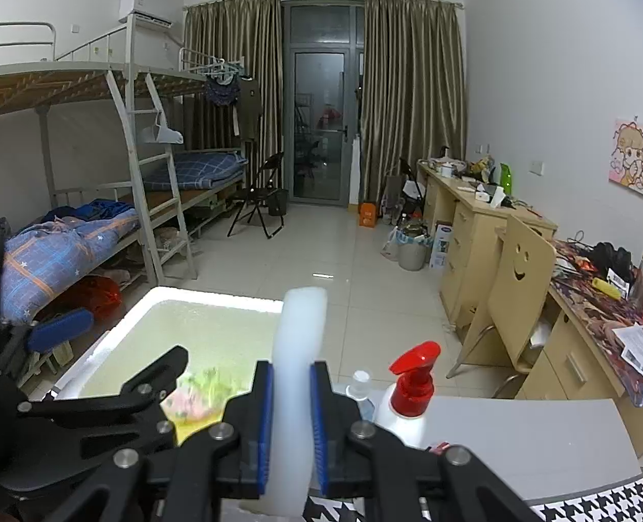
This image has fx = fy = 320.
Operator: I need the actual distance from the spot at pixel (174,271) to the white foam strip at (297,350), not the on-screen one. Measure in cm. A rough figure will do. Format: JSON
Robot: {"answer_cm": 232}
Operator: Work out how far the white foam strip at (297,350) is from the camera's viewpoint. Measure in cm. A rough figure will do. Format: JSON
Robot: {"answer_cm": 13}
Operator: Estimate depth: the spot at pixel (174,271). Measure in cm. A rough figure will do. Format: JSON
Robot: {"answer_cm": 217}
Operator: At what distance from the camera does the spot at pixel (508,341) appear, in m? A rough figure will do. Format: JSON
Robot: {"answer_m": 0.96}
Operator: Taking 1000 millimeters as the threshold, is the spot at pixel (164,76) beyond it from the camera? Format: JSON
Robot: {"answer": true}
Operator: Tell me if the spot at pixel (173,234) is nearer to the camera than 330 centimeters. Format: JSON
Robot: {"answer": true}
